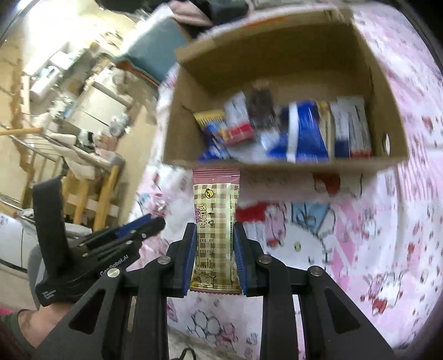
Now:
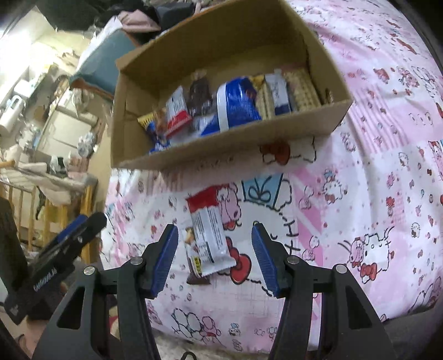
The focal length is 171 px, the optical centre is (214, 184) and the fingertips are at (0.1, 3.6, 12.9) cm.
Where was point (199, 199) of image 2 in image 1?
[247, 212]
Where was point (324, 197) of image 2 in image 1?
[360, 233]
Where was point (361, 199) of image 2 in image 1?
[389, 241]
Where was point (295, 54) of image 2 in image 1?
[359, 88]
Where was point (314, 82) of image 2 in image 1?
[371, 120]
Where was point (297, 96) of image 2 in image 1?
[356, 133]
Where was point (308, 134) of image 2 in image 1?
[358, 172]
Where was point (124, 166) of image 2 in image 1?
[176, 164]
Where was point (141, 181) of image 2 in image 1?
[185, 179]
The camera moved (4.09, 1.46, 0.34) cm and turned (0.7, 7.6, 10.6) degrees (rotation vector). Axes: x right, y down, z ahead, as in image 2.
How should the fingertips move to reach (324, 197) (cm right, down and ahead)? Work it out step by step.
Match in image 1: (360, 233)
Lens distortion: too large to triangulate
Estimated depth ≈ 15.5 cm
Right of the camera ≈ 11.7 cm
Down from the camera ≈ 1.4 cm
Offset = (right, down, depth) − fingertips = (11.7, 1.4, 15.5) − (0.1, 3.6, 12.9) = (11.6, -2.2, 2.6) cm
Would the fingertips close on that exact spot? no
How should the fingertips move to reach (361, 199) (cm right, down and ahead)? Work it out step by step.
Match in image 1: (389, 241)
Lens distortion: too large to triangulate
Estimated depth ≈ 13.0 cm
Right of the camera ≈ 15.4 cm
Down from the camera ≈ 1.6 cm
Offset = (right, down, depth) − fingertips = (15.4, 1.6, 13.0) − (0.1, 3.6, 12.9) = (15.3, -2.0, 0.1) cm
Would the fingertips close on that exact spot? no
